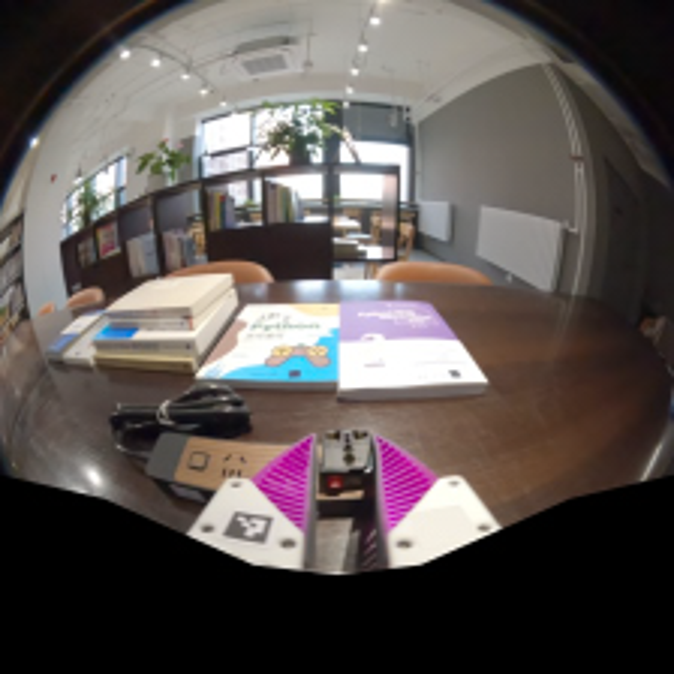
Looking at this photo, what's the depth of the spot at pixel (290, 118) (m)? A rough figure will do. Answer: 1.15 m
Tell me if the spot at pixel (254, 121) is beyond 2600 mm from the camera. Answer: Yep
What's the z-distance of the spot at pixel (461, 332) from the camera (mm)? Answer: 452 mm
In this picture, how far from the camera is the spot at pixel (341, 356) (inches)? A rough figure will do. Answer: 14 in
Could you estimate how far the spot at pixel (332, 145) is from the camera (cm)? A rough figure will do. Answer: 476 cm
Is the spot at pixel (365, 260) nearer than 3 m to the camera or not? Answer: Yep
